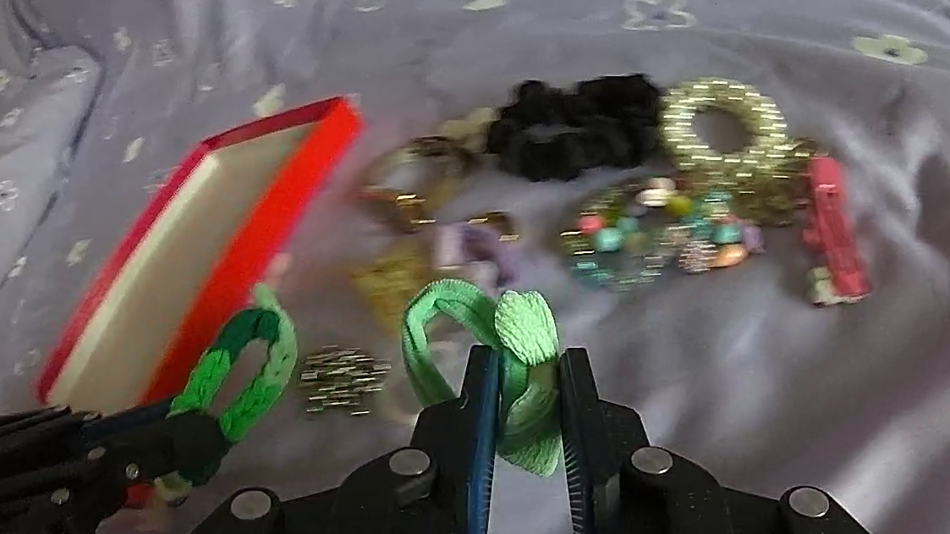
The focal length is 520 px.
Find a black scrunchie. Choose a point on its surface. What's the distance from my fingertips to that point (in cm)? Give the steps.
Where the fingertips would meet: pixel (526, 370), depth ≈ 12.9 cm
Black scrunchie: pixel (607, 118), depth ≈ 23.0 cm
Forward = object depth − fingertip depth = 23.0 − 12.9 = 10.1 cm
Right of the fingertips ≈ 3.8 cm
Down from the fingertips ≈ -8.6 cm
Distance = √(forward² + right² + down²) = √(10.1² + 3.8² + (-8.6)²) = 13.8 cm
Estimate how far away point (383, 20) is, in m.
0.424
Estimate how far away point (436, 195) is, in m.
0.262
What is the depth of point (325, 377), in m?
0.207
